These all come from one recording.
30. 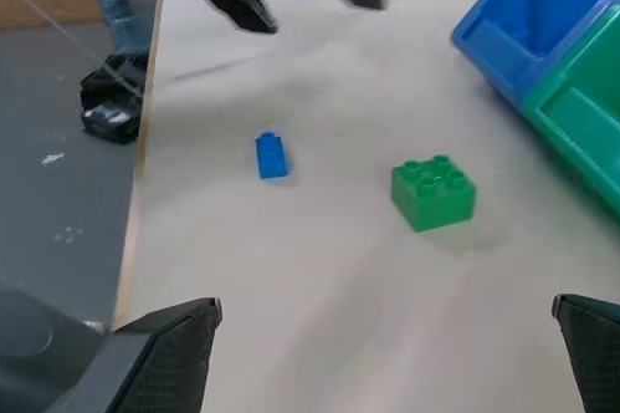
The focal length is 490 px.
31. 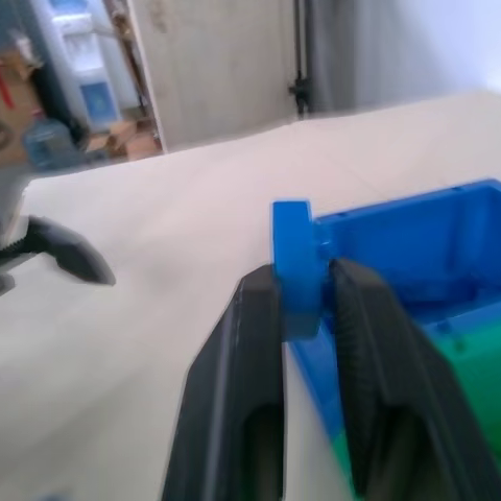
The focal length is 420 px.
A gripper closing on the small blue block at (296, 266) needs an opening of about 12mm.
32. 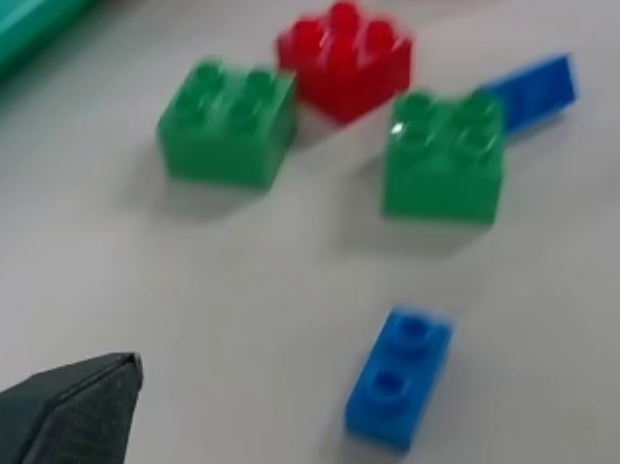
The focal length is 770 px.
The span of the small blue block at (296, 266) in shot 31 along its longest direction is 34mm.
